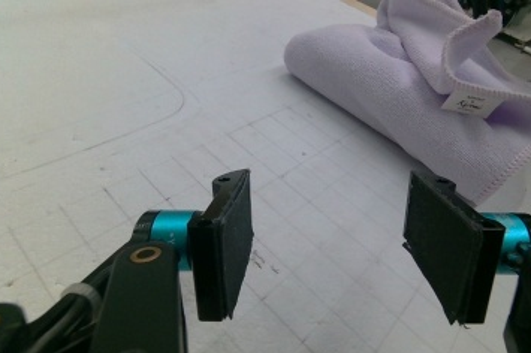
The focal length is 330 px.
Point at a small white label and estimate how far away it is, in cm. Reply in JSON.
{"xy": [465, 102], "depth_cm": 19.1}
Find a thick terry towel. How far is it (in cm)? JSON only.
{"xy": [389, 71], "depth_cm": 21.7}
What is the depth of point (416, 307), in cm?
15.4
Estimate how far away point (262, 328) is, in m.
0.132
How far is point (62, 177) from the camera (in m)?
0.163
